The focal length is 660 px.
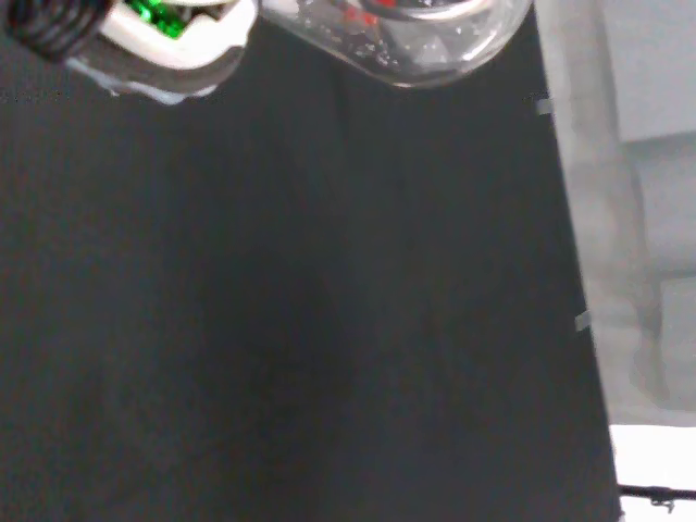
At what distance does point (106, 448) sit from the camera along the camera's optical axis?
356 millimetres

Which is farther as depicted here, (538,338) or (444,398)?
(538,338)

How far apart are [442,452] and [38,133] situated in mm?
408

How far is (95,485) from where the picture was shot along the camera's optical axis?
350mm

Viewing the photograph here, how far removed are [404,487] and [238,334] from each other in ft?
0.682

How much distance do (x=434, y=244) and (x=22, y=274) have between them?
358 millimetres

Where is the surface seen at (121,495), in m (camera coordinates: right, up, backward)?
(-0.123, -0.126, -0.360)

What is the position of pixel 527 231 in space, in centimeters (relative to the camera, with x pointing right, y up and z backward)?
(19.5, 3.4, -73.4)

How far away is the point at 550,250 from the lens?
77.0 cm

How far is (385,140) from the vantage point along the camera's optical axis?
55.9 cm

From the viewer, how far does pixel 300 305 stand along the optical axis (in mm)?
470

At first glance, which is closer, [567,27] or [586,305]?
[586,305]

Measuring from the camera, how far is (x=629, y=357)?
1038mm

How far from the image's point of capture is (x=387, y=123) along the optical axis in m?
0.564

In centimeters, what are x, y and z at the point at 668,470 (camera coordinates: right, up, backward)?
(48.9, -32.2, -103.3)

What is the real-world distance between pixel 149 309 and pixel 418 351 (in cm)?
25.8

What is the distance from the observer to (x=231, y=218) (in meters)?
0.431

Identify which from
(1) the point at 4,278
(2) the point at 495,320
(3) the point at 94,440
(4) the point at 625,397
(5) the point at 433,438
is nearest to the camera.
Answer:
(1) the point at 4,278

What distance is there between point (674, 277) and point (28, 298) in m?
0.898

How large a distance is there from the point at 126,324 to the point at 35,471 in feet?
0.281

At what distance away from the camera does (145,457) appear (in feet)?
1.221

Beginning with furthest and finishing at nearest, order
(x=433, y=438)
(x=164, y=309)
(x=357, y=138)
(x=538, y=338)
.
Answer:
1. (x=538, y=338)
2. (x=433, y=438)
3. (x=357, y=138)
4. (x=164, y=309)

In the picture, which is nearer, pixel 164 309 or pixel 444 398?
pixel 164 309
